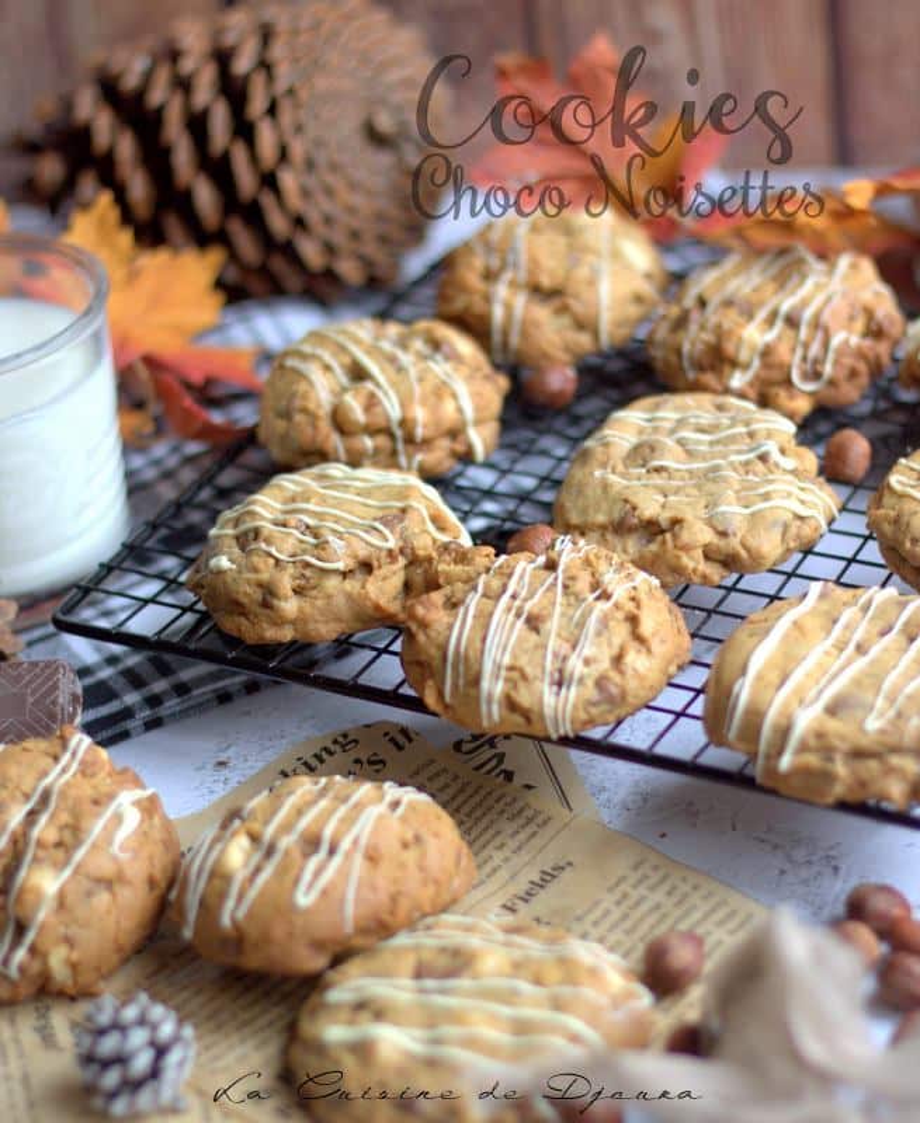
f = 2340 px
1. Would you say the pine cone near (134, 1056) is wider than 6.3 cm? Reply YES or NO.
NO.
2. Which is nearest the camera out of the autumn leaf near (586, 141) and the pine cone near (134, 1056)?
The pine cone.
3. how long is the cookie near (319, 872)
7.7 cm.
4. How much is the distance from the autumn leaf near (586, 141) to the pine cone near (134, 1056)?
41.9 cm.
